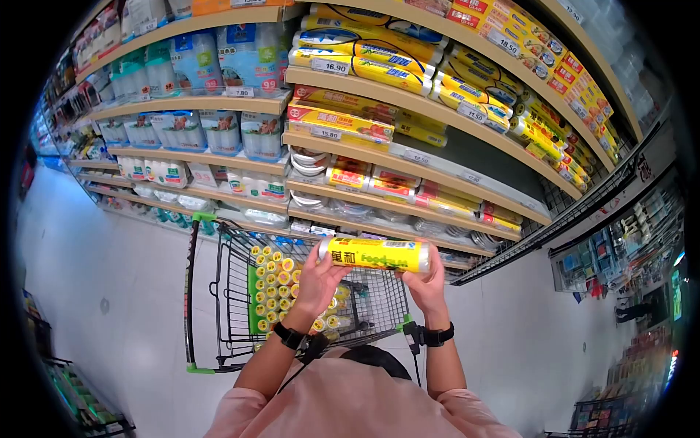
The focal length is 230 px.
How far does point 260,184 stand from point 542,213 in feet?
4.144

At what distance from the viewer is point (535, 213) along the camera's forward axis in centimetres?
75.7

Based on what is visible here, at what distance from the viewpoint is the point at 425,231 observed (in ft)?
3.536

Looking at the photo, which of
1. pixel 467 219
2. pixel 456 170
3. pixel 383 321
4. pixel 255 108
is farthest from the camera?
pixel 383 321

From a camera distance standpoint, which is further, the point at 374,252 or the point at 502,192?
the point at 502,192

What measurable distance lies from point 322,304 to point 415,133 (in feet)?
2.055

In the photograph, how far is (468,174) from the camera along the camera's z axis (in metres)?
0.687

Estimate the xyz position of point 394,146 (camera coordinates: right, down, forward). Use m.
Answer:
(0.143, -0.233, 0.695)

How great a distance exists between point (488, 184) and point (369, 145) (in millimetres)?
454

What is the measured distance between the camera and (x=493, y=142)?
1.793ft

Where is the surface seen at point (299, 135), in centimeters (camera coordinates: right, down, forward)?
(-15.5, -25.7, 65.2)

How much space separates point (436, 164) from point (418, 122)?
0.616 ft

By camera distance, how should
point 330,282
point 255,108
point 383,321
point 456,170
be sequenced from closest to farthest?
point 330,282 → point 255,108 → point 456,170 → point 383,321

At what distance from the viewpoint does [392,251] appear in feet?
1.232

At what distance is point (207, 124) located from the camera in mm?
631

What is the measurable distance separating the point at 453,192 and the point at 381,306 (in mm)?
643

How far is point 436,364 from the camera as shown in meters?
0.361

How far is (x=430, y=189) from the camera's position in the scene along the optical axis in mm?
867

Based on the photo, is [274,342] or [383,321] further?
[383,321]

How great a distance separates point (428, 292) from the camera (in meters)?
0.366

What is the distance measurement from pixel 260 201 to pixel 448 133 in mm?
872

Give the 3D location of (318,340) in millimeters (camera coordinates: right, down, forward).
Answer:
(-64, 236, 395)

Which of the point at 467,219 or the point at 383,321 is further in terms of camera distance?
the point at 383,321
